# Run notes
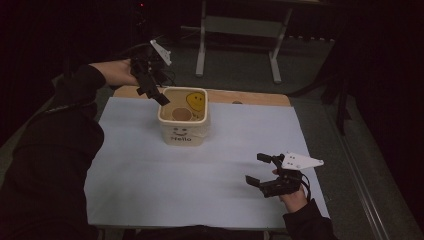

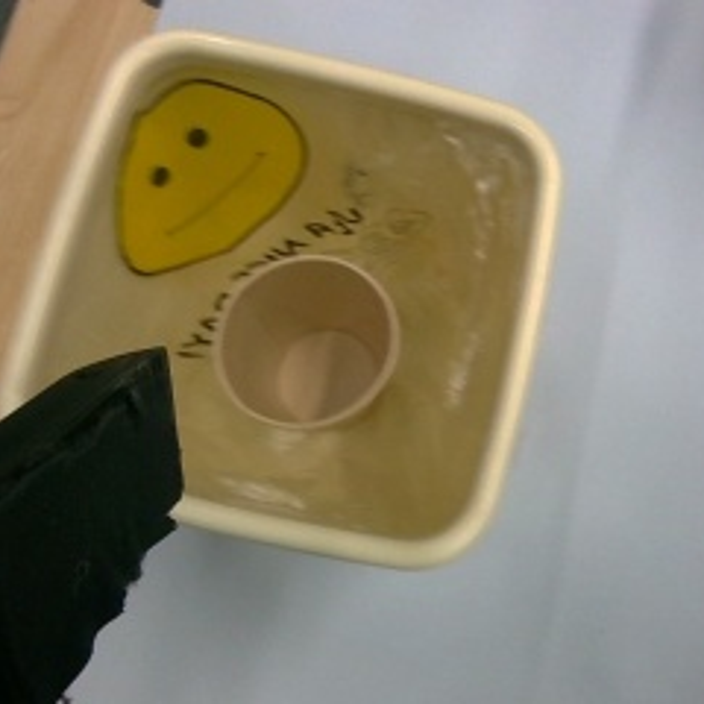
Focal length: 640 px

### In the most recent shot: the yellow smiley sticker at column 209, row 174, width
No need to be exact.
79 mm

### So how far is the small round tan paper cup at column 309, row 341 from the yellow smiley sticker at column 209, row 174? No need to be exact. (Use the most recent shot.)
109 mm

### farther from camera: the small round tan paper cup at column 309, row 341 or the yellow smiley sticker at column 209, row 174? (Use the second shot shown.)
the small round tan paper cup

